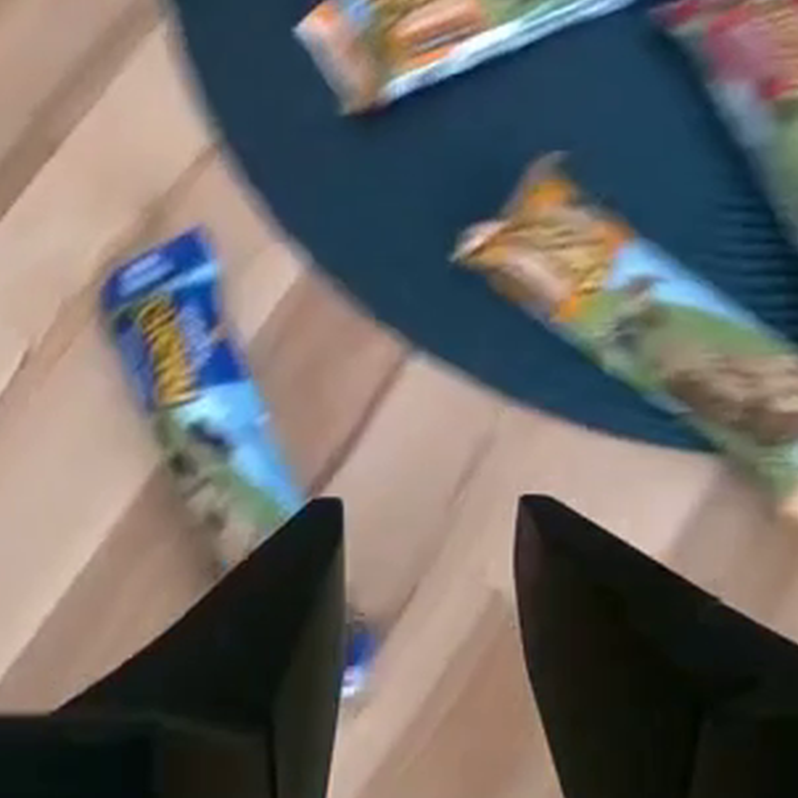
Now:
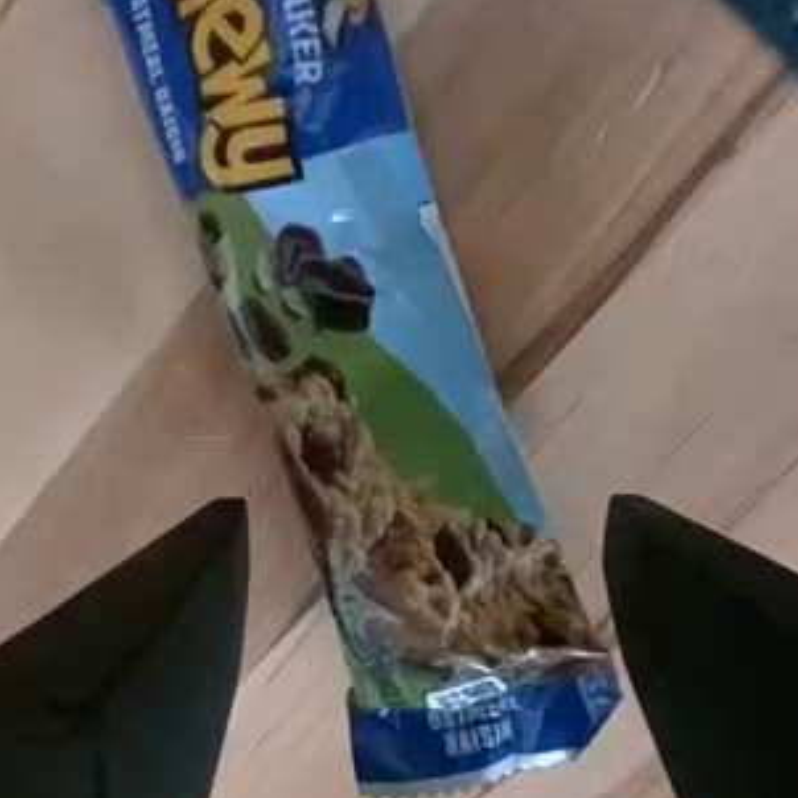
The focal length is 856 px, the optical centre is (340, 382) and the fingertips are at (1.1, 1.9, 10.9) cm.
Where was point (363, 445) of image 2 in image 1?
[232, 513]
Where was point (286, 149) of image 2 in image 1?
[193, 387]
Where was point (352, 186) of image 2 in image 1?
[222, 402]
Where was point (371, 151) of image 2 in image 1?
[230, 389]
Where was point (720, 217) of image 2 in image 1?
[392, 414]
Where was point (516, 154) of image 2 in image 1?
[297, 395]
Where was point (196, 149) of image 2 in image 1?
[151, 393]
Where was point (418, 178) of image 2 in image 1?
[250, 402]
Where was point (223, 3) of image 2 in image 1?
[163, 337]
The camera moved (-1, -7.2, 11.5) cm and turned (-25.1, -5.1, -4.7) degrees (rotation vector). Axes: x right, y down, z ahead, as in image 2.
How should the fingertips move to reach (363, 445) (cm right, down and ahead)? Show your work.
Match in image 1: (232, 513)
Lens distortion: small
Without the rotation = (232, 513) rotated by (25.1, 5.1, 4.7) degrees = (313, 124)
Parallax in y = 124 − 445 = -321 px
Pixels from centre = 124 − 382 = -258 px
Depth = (focal length × move down − pixels from centre × move ahead) ÷ parallax = (856 × (-7.2) − (-258) × 11.5) ÷ (-321) = (-6163.2 − (-2967)) ÷ (-321) = -3196.2 ÷ (-321) = 10.0 cm
Right of the camera = (x − centre x) × depth ÷ focal length = (363 − 340) × 10.0 ÷ 856 = 0.3 cm
Down from the camera = (y − centre y) × depth ÷ focal length = (445 − 382) × 10.0 ÷ 856 = 0.7 cm
From the fingertips = (right, down, depth) − fingertips = (0.3, 0.7, 10.0) − (1.1, 1.9, 10.9) = (-0.8, -1.2, -0.9) cm
Would closing now pinch that exact spot? maybe
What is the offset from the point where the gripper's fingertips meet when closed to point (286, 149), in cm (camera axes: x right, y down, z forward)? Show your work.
Match in image 1: (193, 387)
Lens distortion: small
Without the rotation = (193, 387) rotated by (25.1, 5.1, 4.7) degrees = (277, -21)
Parallax in y = -21 − 149 = -170 px
Pixels from centre = -21 − 382 = -403 px
Depth = (focal length × move down − pixels from centre × move ahead) ÷ parallax = (856 × (-7.2) − (-403) × 11.5) ÷ (-170) = (-6163.2 − (-4634.5)) ÷ (-170) = -1528.7 ÷ (-170) = 9.0 cm
Right of the camera = (x − centre x) × depth ÷ focal length = (286 − 340) × 9.0 ÷ 856 = -0.6 cm
Down from the camera = (y − centre y) × depth ÷ focal length = (149 − 382) × 9.0 ÷ 856 = -2.4 cm
From the fingertips = (right, down, depth) − fingertips = (-0.6, -2.4, 9.0) − (1.1, 1.9, 10.9) = (-1.7, -4.3, -1.9) cm
Would closing now pinch that exact spot? no
